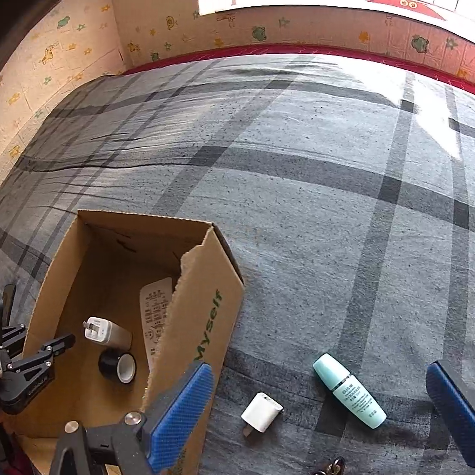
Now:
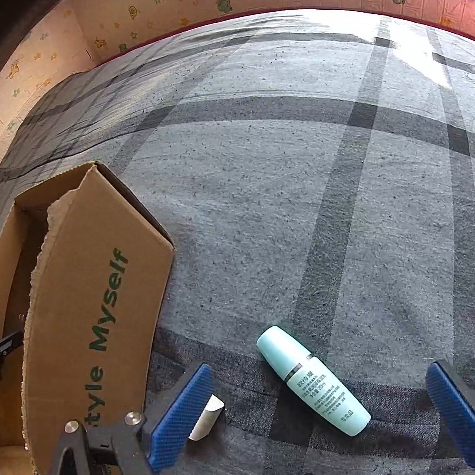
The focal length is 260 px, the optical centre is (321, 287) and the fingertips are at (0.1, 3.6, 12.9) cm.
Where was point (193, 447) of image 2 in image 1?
[254, 438]
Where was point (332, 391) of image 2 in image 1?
[364, 397]
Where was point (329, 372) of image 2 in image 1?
[361, 385]
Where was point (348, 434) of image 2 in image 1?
[371, 427]
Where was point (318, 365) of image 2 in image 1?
[355, 380]
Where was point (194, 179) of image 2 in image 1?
[255, 229]
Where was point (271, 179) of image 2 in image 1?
[320, 242]
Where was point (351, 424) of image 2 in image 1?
[374, 419]
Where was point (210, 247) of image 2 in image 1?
[275, 291]
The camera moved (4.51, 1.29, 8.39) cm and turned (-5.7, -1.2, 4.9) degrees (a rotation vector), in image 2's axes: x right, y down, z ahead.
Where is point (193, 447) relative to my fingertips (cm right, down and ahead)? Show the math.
Match in image 1: (254, 438)
Lens distortion: too large to triangulate
Depth ≈ 14.9 cm
Right of the camera ≈ -9.6 cm
Down from the camera ≈ 11.9 cm
Offset = (right, down, depth) - fingertips = (-9.6, 11.9, 14.9) - (0.1, 3.6, 12.9) = (-9.7, 8.3, 2.0) cm
Would the fingertips close on that exact spot? no
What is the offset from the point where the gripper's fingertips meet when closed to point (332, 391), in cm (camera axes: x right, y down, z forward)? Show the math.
Match in image 1: (364, 397)
Lens distortion: too large to triangulate
Depth ≈ 14.6 cm
Right of the camera ≈ 0.6 cm
Down from the camera ≈ 6.2 cm
Offset = (right, down, depth) - fingertips = (0.6, 6.2, 14.6) - (0.1, 3.6, 12.9) = (0.5, 2.6, 1.7) cm
Would the fingertips close on that exact spot? no
